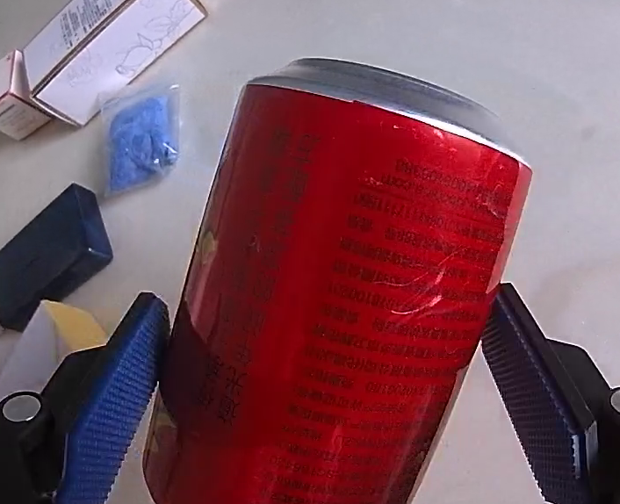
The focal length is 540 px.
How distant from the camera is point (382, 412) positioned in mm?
92

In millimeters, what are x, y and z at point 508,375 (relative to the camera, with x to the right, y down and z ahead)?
(39, 26, 101)

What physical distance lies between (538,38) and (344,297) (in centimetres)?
19.3

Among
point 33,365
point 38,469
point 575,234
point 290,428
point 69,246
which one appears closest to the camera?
point 38,469

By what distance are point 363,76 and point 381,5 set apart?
0.629 feet

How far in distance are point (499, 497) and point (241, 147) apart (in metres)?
0.173

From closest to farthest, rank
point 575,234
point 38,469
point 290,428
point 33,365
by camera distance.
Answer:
point 38,469
point 290,428
point 575,234
point 33,365

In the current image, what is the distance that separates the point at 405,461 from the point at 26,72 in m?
0.338

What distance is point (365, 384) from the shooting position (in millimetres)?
89

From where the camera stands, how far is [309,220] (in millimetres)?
85

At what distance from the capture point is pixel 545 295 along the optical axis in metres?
0.197

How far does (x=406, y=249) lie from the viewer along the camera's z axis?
0.085 m

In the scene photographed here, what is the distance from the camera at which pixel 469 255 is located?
3.54 inches

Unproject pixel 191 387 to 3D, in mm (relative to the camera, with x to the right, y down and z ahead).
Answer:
(-22, 26, 97)

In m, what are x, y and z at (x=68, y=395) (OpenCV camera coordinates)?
(-0.040, 0.025, 0.081)

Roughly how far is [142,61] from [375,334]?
272 mm

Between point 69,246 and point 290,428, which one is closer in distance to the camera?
point 290,428

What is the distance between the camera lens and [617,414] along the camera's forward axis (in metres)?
0.072

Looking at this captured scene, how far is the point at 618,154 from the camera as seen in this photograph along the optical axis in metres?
0.194

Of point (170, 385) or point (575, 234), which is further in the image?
point (575, 234)

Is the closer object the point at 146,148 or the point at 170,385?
the point at 170,385

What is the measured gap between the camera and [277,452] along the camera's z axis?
9.2 centimetres

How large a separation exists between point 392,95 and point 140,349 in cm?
6.5
